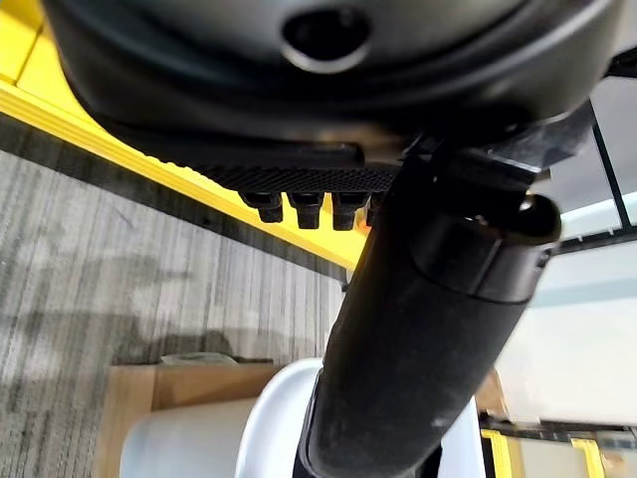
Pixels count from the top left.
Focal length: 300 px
pixel (53, 239) depth estimate - 46.9 cm.
pixel (45, 271) camera depth - 45.3 cm.
nearest pick (pixel (412, 245), pixel (137, 53)) - Pixel (137, 53).
pixel (181, 299) range from camera - 60.0 cm.
pixel (210, 255) farther than pixel (410, 52) by - 62.7 cm.
dist pixel (412, 245) to pixel (53, 239) - 60.3 cm.
